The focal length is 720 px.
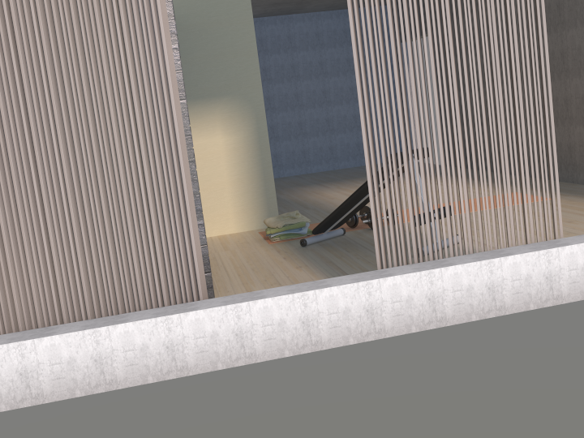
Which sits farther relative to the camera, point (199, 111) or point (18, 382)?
point (199, 111)

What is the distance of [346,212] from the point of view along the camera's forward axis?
5893 mm

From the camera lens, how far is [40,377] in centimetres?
339

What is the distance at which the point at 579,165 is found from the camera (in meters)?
7.49

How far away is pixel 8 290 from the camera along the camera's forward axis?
3.52 m

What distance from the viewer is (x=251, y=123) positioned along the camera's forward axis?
7.15 metres

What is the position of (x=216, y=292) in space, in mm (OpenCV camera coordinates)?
(-505, 494, 4894)

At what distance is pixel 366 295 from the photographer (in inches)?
143

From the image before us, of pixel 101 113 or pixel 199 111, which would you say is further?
pixel 199 111

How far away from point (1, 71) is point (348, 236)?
3551 mm

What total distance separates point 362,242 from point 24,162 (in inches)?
124

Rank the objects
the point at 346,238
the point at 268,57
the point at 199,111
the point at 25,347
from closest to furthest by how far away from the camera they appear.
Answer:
the point at 25,347 → the point at 346,238 → the point at 199,111 → the point at 268,57

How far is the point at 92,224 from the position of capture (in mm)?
3559

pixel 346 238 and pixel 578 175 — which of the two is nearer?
pixel 346 238

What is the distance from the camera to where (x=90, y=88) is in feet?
11.5

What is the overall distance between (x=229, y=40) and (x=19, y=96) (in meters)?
3.85

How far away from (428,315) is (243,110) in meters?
3.94

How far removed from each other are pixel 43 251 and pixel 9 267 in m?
0.17

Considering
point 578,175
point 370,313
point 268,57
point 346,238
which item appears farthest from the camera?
point 268,57

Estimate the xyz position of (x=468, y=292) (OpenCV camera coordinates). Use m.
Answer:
(0.92, 0.38, 3.73)

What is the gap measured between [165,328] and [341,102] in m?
9.64

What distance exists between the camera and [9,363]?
336cm

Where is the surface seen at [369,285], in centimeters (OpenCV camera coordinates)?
(39, 34, 363)
